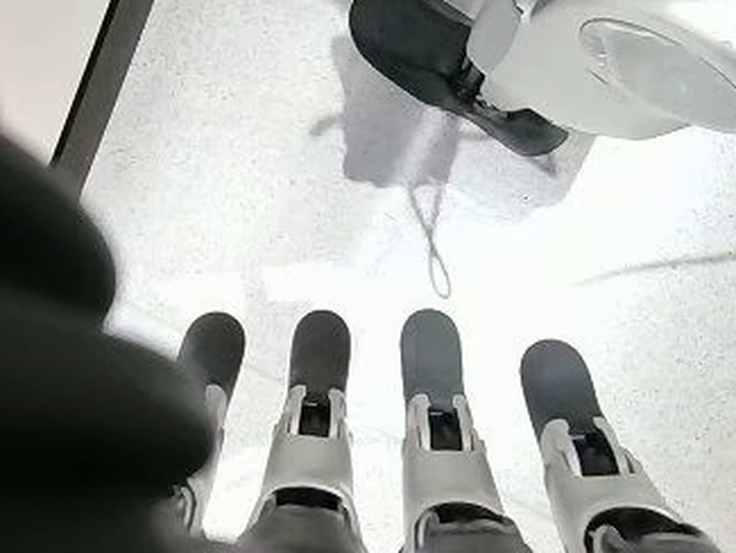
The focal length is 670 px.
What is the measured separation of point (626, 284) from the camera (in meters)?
0.537

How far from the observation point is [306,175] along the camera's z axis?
554 millimetres

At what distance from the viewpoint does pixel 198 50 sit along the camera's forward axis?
55.5cm

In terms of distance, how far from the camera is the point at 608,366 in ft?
1.769

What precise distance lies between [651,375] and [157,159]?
0.431 metres

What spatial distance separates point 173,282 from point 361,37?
248 mm

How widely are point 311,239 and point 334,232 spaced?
0.064ft

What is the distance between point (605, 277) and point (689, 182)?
8.9cm

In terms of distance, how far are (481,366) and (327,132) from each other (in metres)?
0.225

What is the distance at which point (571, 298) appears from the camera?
54.1cm

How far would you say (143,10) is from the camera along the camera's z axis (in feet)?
1.780

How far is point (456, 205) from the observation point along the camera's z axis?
1.794 feet

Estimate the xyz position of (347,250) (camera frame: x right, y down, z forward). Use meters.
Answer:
(-0.017, -0.021, 0.554)

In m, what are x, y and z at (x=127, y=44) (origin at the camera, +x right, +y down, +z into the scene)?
(-0.190, -0.183, 0.534)

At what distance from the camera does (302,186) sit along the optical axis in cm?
55.5

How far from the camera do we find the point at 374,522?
0.559 m

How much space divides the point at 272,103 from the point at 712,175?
337mm

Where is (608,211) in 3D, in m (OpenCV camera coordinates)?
(0.181, -0.048, 0.536)
